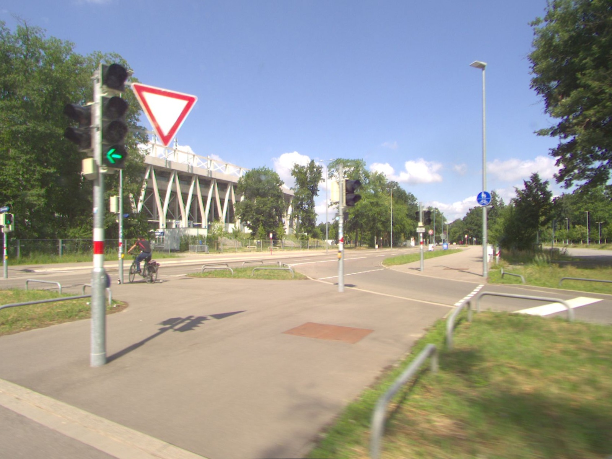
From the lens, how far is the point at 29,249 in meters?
33.6

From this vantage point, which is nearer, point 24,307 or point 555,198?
point 24,307

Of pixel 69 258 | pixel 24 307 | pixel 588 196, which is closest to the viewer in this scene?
pixel 24 307

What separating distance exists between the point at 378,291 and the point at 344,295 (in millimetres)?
1611

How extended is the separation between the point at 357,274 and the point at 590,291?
9.15 m

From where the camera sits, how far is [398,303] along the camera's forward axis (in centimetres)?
866

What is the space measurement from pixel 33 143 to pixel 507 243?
43.4 m

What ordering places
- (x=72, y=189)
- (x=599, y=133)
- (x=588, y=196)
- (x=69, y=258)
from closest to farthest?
(x=599, y=133) → (x=588, y=196) → (x=69, y=258) → (x=72, y=189)

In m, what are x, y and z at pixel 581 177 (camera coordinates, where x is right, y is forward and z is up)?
(11.35, 15.90, 2.06)

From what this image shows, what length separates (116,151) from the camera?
14.3ft

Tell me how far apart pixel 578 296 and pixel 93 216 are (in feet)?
142

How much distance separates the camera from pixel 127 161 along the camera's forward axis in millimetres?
4638

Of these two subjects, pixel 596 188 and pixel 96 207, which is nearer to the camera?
pixel 596 188

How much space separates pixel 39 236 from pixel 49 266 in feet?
34.3

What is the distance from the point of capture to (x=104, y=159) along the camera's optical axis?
14.1 ft

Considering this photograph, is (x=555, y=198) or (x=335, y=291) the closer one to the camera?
(x=335, y=291)

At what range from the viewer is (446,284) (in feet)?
43.9

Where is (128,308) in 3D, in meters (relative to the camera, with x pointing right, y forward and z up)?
(-3.87, 8.02, -1.66)

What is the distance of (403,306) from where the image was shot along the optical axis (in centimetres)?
833

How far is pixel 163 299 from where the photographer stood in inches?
369

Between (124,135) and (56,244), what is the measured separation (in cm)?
3926

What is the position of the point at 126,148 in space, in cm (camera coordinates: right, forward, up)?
(-215, 446, 93)

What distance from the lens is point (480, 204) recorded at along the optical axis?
52.4ft
